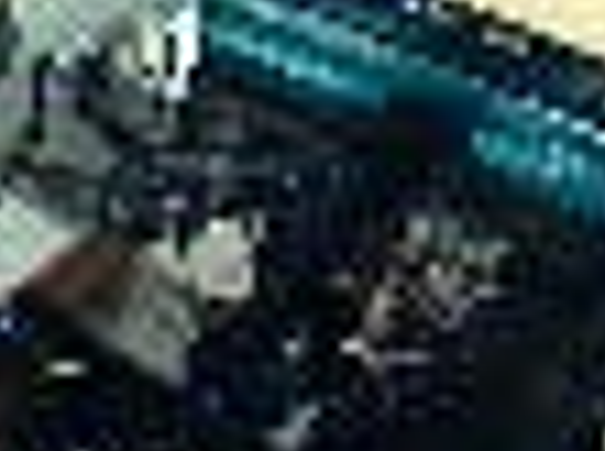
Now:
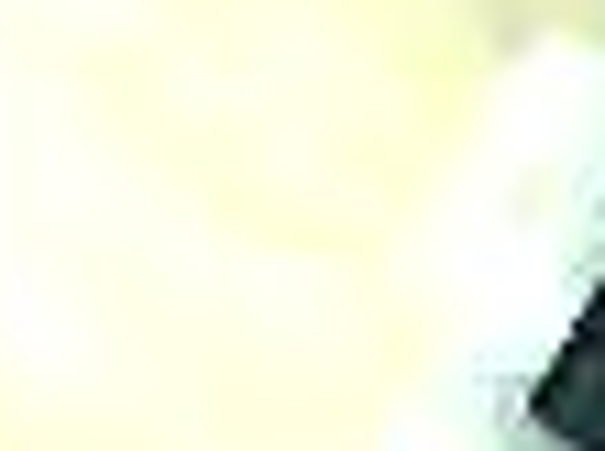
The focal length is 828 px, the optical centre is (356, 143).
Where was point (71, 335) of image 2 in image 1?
out of view
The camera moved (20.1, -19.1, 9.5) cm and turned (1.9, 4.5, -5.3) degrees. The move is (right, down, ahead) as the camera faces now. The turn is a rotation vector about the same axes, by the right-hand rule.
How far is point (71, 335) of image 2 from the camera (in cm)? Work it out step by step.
Same point in image 1: out of view, so can't triangulate
Depth by eye: about 13.0 cm
